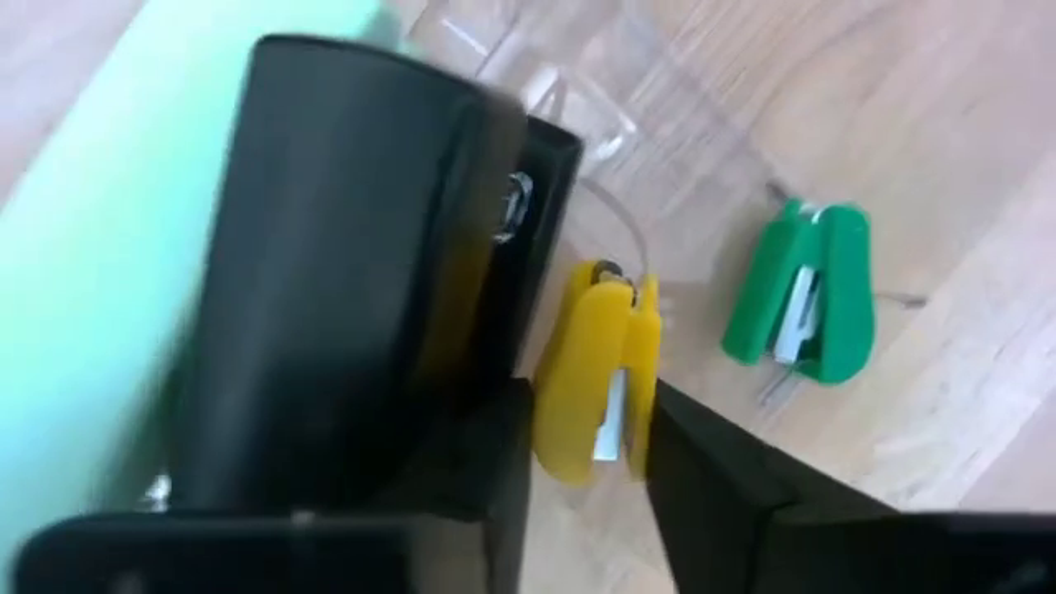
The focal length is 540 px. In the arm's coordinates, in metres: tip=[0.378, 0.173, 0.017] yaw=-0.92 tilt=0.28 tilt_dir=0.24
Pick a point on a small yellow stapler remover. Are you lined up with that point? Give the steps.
Small yellow stapler remover: pixel (596, 373)
Spot straight below the gripper: (581, 395)
Offset right in the image ≈ 0.000 m
Offset up in the image ≈ 0.008 m
Image right, in the arm's axes = (cos(yaw), sin(yaw)) = (cos(-0.92), sin(-0.92)) = (0.606, -0.796)
Image up, in the arm's axes = (-sin(yaw), cos(yaw)) = (0.796, 0.606)
Move = offset right × image right + offset up × image up = 0.000 × (0.606, -0.796) + 0.008 × (0.796, 0.606) = (0.006, 0.005) m
Target = tip + move = (0.378, 0.173) + (0.006, 0.005) = (0.384, 0.178) m
Distance to move = √(0.006² + 0.005²) = 0.008 m
Lined up (within 0.02 m)? 0.008 < 0.02, so yes
